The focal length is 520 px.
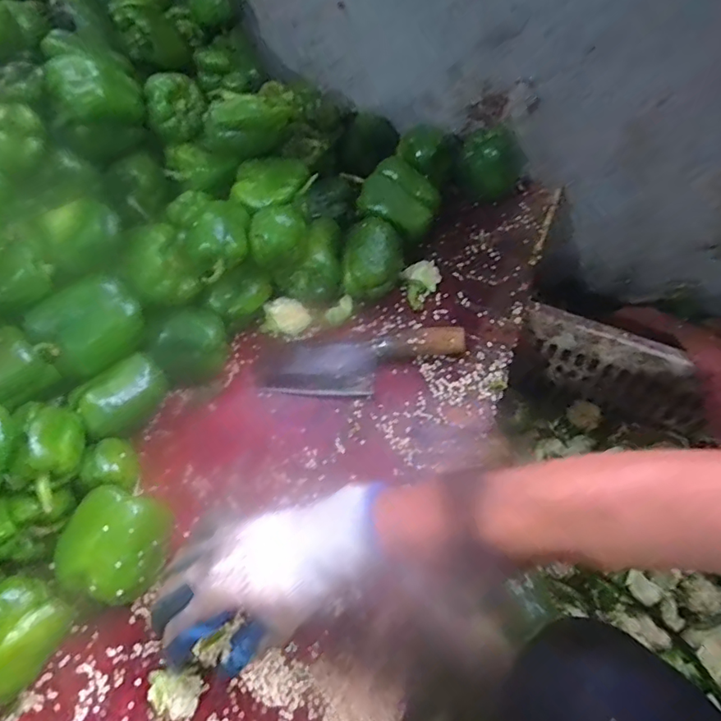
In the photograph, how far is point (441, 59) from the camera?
0.637 metres

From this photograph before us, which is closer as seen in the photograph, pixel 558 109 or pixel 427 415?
pixel 427 415

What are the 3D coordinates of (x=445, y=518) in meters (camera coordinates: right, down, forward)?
(0.050, 0.094, 0.306)

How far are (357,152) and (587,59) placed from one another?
1.009ft

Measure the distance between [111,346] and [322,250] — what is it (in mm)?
232

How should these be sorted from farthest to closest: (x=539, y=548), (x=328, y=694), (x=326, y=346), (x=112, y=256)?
(x=326, y=346), (x=112, y=256), (x=328, y=694), (x=539, y=548)

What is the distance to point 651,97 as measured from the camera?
55.6 centimetres

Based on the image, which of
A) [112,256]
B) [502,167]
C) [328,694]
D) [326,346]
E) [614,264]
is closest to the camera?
[328,694]

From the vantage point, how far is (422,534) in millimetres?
305

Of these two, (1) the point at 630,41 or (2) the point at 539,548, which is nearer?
(2) the point at 539,548

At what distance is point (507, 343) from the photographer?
0.552m

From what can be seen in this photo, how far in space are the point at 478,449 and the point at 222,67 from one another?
1.656ft

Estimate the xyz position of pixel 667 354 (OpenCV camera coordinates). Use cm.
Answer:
(32.2, -0.6, 54.2)

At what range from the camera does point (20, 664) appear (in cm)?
38.8

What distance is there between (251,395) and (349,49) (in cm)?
47.4

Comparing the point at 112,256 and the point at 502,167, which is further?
the point at 502,167

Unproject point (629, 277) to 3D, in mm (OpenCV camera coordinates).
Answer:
(418, -130, 802)

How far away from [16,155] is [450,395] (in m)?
0.458

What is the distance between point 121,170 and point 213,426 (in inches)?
10.88

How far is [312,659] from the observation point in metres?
0.412

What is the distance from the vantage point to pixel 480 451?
490mm

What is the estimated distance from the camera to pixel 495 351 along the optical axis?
1.800ft

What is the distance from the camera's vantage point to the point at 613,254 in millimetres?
793
